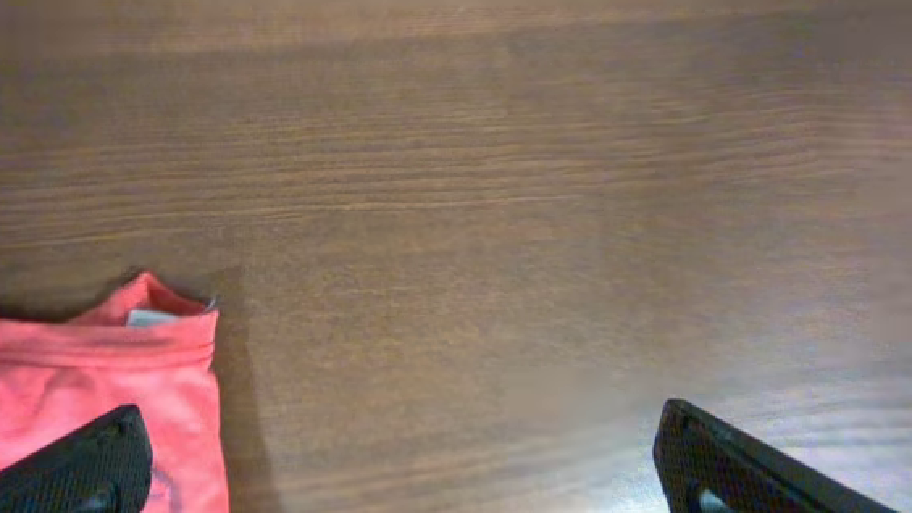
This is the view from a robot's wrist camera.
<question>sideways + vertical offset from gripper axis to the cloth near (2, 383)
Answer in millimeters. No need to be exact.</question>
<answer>Go 193 millimeters to the left and 96 millimeters down.</answer>
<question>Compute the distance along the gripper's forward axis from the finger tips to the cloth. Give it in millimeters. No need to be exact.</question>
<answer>Still 122 millimeters.</answer>
